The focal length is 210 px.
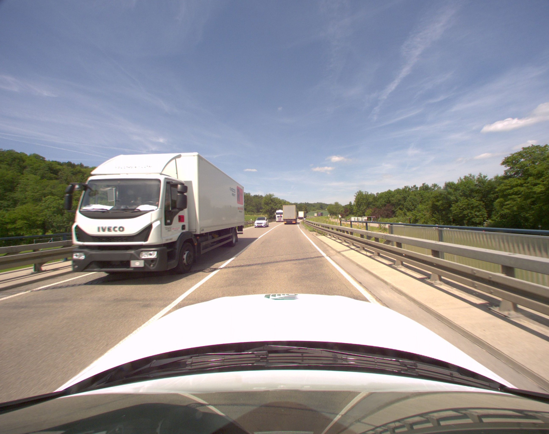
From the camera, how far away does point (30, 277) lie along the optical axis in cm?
533

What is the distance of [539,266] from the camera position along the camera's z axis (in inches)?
95.0

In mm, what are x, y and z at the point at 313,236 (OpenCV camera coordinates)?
(2679, 1594, 15852)

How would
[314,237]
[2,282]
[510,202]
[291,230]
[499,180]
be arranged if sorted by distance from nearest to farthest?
1. [2,282]
2. [314,237]
3. [291,230]
4. [510,202]
5. [499,180]

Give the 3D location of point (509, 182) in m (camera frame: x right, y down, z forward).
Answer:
(42.13, -6.05, 37.39)

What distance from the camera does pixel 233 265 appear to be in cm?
661

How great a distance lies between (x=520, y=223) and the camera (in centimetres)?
4526

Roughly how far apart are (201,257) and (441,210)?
261 feet

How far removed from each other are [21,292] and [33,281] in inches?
33.8

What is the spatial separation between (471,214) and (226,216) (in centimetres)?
6477

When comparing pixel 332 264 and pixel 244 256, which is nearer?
pixel 332 264

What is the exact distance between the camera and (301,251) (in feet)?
30.5

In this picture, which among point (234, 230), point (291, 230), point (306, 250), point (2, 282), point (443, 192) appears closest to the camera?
point (2, 282)

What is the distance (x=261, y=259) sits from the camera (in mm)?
7662

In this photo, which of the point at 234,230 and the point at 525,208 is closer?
the point at 234,230

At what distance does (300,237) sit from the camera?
15333 millimetres

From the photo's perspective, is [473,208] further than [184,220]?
Yes

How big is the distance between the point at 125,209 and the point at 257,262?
424cm

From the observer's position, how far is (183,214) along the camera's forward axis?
19.5ft

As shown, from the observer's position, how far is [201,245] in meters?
6.92

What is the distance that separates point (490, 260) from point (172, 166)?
7.90 metres

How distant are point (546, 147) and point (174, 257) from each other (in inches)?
2302

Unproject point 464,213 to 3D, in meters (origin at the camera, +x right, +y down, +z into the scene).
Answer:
(47.17, -0.61, 52.11)
